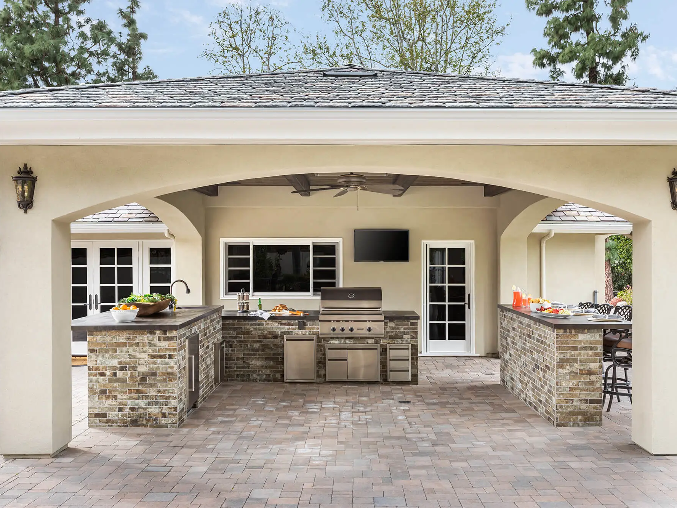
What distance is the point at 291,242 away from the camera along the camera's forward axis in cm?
984

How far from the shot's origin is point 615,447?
16.4 feet

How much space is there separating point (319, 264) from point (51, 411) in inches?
220

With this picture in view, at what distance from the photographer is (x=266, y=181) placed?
903cm

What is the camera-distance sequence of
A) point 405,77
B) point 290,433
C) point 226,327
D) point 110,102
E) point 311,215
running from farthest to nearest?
point 311,215 > point 226,327 > point 405,77 > point 290,433 > point 110,102

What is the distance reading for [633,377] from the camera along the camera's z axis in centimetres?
510

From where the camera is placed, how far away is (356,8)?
17.5m

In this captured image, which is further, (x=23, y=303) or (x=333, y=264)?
(x=333, y=264)

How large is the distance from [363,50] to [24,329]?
15073mm

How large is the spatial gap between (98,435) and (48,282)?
5.54ft

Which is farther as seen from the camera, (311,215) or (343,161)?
(311,215)

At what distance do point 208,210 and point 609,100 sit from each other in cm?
695

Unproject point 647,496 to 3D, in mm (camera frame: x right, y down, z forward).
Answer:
(2252, 1766, 3886)

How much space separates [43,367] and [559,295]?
853 cm

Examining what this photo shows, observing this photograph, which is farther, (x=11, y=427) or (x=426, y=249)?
(x=426, y=249)

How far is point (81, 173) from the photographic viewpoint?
194 inches

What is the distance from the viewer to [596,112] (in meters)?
4.28

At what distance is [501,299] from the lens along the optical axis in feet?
31.0

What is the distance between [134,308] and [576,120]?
4.76m

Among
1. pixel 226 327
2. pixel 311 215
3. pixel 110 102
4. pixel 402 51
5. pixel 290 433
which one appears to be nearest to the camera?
pixel 110 102

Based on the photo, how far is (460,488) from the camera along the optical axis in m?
4.09

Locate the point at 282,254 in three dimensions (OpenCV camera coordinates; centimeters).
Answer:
(-101, 0, 990)

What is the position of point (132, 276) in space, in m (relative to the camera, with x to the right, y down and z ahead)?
(-3.71, 0.41, 9.93)
